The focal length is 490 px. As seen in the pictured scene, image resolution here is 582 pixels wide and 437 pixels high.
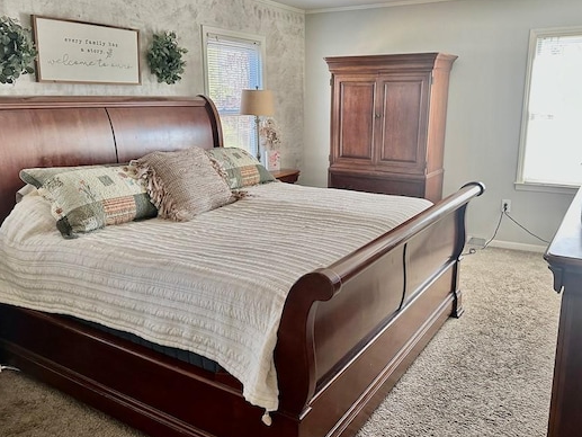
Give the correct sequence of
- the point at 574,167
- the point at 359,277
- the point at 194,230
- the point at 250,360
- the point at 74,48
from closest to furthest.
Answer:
1. the point at 250,360
2. the point at 359,277
3. the point at 194,230
4. the point at 74,48
5. the point at 574,167

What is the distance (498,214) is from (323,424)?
3539 millimetres

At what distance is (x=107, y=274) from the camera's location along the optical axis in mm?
2146

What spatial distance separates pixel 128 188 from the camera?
283 centimetres

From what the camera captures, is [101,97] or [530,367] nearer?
[530,367]

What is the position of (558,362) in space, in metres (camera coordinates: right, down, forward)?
(0.83, 0.45, 1.49)

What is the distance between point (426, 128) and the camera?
4424mm

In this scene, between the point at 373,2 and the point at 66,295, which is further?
the point at 373,2

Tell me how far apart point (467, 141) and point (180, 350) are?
12.5 feet

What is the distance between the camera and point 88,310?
2.21 meters

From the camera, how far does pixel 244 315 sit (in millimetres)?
1748

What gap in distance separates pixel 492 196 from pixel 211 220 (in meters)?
3.13

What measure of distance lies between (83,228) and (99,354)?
0.65 meters

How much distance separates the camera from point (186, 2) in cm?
409

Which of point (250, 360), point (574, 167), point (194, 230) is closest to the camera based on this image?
point (250, 360)

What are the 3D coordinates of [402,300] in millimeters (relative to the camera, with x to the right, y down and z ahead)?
(578, 423, 2513)

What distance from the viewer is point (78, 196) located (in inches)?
102

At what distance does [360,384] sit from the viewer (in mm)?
2157

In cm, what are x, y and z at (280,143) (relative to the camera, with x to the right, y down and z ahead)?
(-11, -82, 536)

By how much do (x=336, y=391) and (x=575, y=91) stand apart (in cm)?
374

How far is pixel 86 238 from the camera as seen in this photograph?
2.44 m

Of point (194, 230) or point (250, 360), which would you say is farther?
point (194, 230)

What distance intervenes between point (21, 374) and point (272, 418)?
1.68 metres
